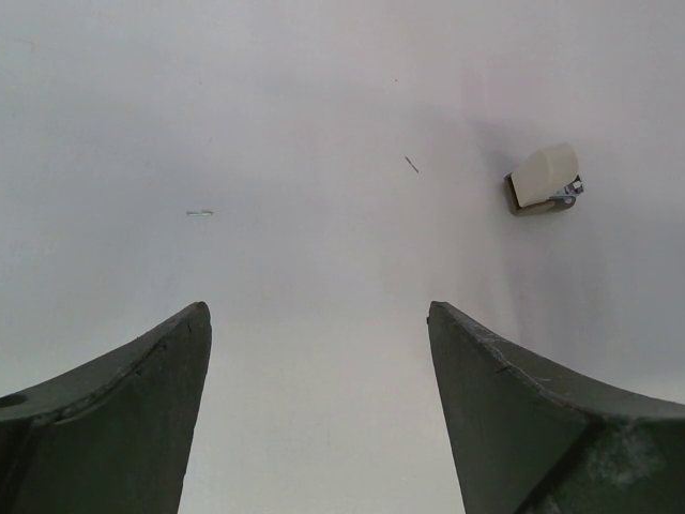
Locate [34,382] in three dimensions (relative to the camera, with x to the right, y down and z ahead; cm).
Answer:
(-12.6, 5.2, 18.3)

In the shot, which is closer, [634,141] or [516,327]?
[516,327]

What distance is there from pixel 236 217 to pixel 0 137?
0.110 meters

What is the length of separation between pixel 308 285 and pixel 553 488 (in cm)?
18.1

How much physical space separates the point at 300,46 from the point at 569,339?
0.257 meters

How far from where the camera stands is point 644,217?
1.243 ft

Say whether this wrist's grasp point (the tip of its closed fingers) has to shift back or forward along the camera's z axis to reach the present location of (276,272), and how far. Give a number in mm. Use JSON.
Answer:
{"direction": "forward", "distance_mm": 90}

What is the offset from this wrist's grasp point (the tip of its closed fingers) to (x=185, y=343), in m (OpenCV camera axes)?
(-0.034, 0.004, -0.029)

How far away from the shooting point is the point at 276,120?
26.0cm

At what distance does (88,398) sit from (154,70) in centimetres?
21.0

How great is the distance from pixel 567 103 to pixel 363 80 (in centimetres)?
18.5

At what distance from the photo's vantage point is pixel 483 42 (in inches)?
13.69

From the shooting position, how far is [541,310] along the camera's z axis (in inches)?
12.15

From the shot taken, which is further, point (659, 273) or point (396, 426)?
point (659, 273)

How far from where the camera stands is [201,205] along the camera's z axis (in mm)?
230

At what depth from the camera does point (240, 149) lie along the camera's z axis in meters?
0.246

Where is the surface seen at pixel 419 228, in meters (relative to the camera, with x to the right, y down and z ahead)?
(0.046, -0.017, 0.283)

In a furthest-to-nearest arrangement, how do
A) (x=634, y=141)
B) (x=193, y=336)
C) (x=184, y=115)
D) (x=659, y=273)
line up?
1. (x=634, y=141)
2. (x=659, y=273)
3. (x=184, y=115)
4. (x=193, y=336)

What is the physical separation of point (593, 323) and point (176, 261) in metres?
0.280

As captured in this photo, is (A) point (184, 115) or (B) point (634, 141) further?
(B) point (634, 141)

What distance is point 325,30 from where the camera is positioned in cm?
28.9

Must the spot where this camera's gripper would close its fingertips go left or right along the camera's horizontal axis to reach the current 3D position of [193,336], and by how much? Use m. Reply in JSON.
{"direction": "left", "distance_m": 0.034}

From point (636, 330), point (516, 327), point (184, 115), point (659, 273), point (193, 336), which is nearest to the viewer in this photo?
point (193, 336)

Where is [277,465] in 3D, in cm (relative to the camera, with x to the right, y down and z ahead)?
(-3.1, 9.8, 21.6)

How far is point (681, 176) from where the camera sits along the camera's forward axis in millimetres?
415

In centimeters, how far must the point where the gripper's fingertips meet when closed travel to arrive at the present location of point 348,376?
10.3

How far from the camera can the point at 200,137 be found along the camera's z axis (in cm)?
23.8
